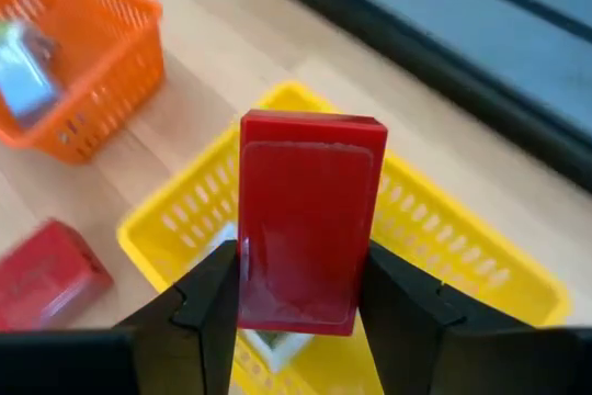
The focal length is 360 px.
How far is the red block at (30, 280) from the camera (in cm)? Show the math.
Physical span ≈ 4.7 cm
Opposite edges: (9, 252), (62, 322)
Span in the image = sqrt((62 - 9)^2 + (322 - 252)^2) = 88 px
Depth = focal length * physical span / span in the image = 360 * 4.7 / 88 = 19.2 cm
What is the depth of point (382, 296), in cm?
8.2
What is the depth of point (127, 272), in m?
0.208
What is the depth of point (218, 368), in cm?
7.5
